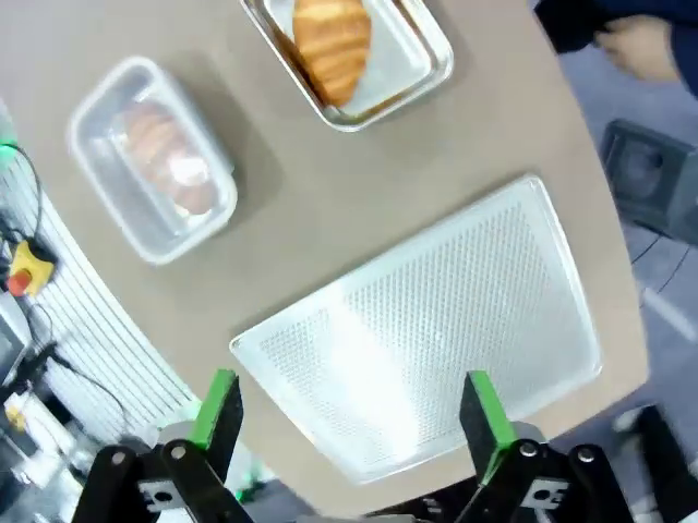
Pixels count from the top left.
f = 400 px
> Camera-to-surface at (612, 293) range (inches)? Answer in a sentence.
Relative to the camera, the surface at (612, 293) sits at a depth of 16.9 inches.
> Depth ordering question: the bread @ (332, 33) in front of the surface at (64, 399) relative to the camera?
Yes.
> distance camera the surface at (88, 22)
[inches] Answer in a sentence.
Looking through the camera, the surface at (88, 22) is about 12.8 inches away.
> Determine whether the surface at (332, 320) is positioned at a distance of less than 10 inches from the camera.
No.
